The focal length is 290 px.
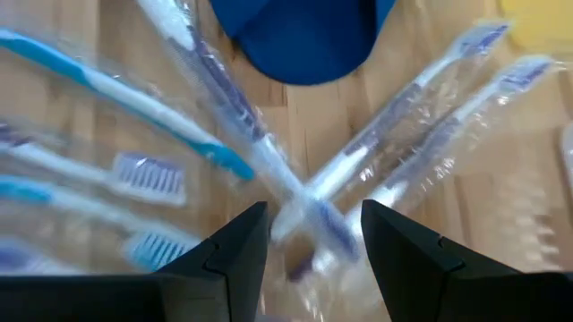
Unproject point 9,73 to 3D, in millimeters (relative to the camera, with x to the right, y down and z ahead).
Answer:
(-119, -37, 121)

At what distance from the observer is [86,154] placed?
0.12 meters

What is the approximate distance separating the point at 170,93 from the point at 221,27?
44 millimetres

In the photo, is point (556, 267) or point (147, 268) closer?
point (147, 268)

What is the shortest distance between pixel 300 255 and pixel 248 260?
58mm

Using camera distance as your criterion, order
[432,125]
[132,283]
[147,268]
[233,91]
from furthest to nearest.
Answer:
[432,125]
[233,91]
[147,268]
[132,283]

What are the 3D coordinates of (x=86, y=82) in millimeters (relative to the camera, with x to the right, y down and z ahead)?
(-89, -34, 124)

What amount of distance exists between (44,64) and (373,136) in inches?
5.97

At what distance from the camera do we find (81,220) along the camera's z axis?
11.3cm

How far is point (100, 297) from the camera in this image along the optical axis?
0.113 ft

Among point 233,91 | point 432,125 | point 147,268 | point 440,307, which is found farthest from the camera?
point 432,125

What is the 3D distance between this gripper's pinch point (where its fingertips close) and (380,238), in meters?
0.03

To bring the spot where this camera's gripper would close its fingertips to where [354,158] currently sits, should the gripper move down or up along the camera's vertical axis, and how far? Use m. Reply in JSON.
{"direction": "up", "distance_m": 0.020}

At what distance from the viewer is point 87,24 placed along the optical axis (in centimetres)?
13.3

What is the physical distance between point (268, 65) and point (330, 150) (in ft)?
0.17

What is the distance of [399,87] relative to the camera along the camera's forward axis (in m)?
0.16

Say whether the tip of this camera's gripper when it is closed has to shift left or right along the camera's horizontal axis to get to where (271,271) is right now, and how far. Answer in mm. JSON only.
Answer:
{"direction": "left", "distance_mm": 20}

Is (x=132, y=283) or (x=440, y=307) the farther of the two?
(x=440, y=307)

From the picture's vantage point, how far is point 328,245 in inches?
5.14

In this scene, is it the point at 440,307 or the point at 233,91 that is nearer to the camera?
the point at 440,307

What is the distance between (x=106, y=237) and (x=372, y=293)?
0.384 feet

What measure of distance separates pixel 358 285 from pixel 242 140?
0.279 ft

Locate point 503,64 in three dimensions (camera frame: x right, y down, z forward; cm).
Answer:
(13.1, -6.0, 17.9)

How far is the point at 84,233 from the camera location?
11.3cm

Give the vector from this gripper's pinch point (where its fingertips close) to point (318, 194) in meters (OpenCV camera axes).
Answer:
(0.001, -0.003, 0.024)

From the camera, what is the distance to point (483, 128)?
0.17 m

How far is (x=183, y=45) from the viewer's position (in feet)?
0.45
